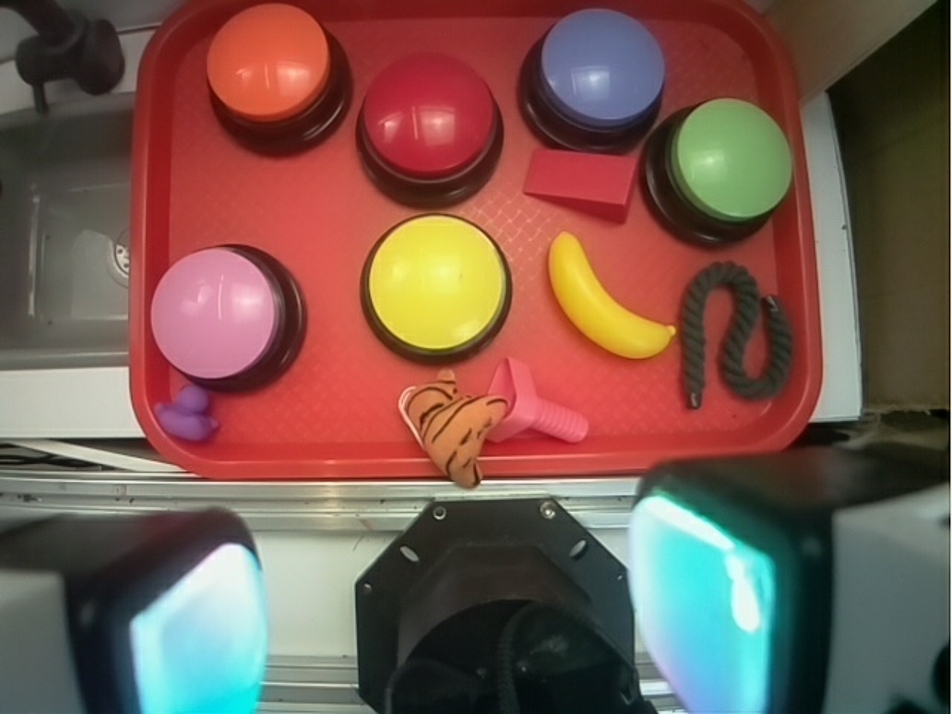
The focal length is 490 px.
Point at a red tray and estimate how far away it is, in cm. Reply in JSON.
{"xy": [150, 298], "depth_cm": 27.8}
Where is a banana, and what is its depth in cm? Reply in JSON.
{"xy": [603, 298], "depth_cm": 26.9}
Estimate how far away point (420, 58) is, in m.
0.261
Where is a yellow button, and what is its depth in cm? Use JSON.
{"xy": [439, 284], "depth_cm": 25.5}
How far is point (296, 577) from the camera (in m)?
0.281
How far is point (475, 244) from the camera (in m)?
0.256
